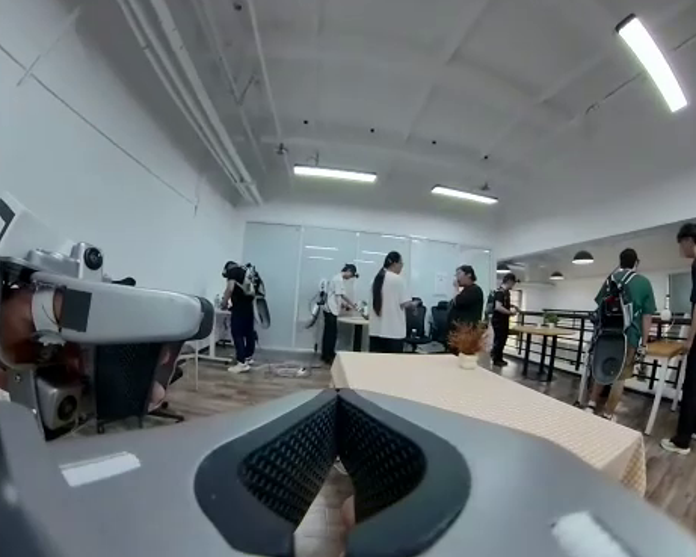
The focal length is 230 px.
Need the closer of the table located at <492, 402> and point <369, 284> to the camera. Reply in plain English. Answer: Checking the table located at <492, 402> against point <369, 284>, the one with less depth is the table located at <492, 402>.
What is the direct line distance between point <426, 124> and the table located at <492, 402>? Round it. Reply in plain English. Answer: As the crow flies, point <426, 124> to the table located at <492, 402> is 3.6 m.
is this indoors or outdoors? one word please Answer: indoors
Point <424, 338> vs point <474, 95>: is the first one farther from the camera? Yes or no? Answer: yes
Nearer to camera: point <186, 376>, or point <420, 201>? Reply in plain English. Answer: Between point <186, 376> and point <420, 201>, the lens is nearest to point <186, 376>.
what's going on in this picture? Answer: several people are standing around a bright white room with tables, seen past a grey and black gripper up close.
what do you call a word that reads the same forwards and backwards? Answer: it's called a palindrome, like "level".
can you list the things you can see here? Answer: there are people, some wearing backpack-like gear, a table with a pale checked cloth, a small pot of dried orange-brown flowers, other tables, a railing, ceiling lights and grey and black robotic parts.
